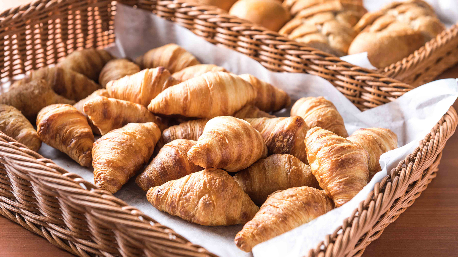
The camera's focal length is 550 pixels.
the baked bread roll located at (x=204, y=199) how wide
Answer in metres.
around 0.050 metres
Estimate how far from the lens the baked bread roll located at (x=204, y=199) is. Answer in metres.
around 0.488 metres
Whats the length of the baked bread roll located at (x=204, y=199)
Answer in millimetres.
around 100 millimetres
